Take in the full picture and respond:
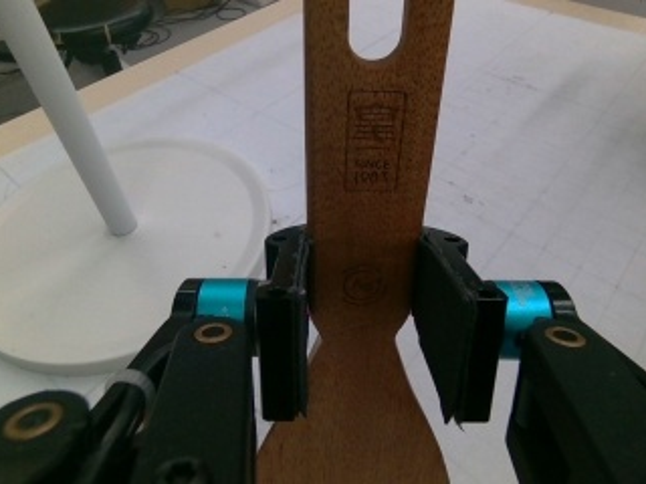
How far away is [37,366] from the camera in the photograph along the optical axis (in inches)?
9.51

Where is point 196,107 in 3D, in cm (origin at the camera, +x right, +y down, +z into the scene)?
(-12.4, -13.1, 42.7)

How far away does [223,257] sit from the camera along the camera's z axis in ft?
0.95

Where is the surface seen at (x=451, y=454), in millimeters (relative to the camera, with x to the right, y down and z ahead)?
(63, 105, 216)

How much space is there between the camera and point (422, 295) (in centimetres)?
9.4

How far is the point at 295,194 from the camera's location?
34.1 centimetres

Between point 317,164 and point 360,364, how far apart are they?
4.6cm

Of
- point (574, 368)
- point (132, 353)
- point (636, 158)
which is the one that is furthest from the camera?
point (636, 158)

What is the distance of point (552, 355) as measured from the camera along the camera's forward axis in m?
0.06

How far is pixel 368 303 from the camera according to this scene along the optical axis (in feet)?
0.33

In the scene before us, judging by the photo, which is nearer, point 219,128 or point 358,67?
point 358,67

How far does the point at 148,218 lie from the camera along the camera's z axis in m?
0.31

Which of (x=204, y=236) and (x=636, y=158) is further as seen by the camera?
(x=636, y=158)

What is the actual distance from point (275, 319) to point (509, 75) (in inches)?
18.64

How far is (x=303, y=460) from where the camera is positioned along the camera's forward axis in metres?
0.10

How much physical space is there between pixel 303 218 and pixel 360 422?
22.9cm

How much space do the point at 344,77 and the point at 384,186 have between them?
2.4 cm

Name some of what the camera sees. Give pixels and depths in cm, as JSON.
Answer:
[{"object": "wooden spatula", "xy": [374, 202], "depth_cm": 9.4}, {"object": "white stand", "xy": [93, 259], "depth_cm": 28.8}]
